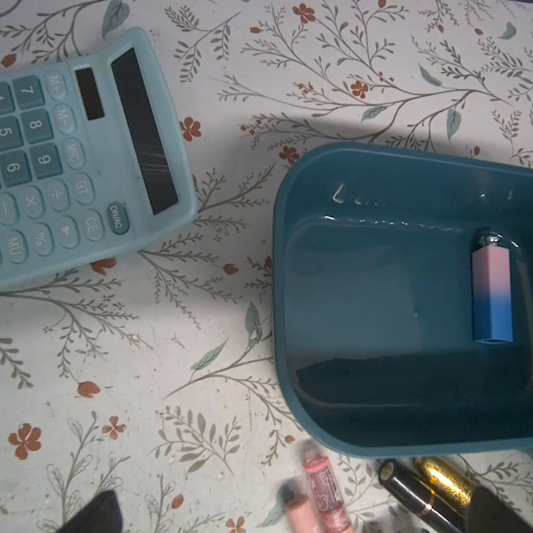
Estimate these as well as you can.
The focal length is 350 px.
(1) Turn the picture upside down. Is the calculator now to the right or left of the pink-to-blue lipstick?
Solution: Right
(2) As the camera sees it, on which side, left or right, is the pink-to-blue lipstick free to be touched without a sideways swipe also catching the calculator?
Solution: Right
